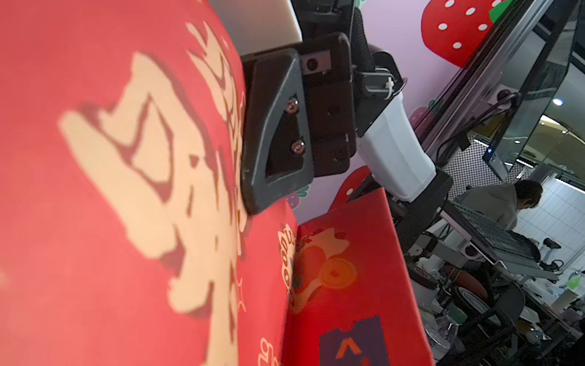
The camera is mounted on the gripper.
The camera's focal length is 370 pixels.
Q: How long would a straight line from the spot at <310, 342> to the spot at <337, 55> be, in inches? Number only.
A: 5.4
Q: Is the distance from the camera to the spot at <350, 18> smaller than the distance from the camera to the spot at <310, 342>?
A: No.
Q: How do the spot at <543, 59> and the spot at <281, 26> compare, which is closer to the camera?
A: spot at <281, 26>
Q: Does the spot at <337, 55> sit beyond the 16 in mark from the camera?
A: No.
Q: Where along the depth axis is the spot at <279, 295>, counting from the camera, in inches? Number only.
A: 6.1
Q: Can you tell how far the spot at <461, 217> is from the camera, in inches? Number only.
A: 25.8
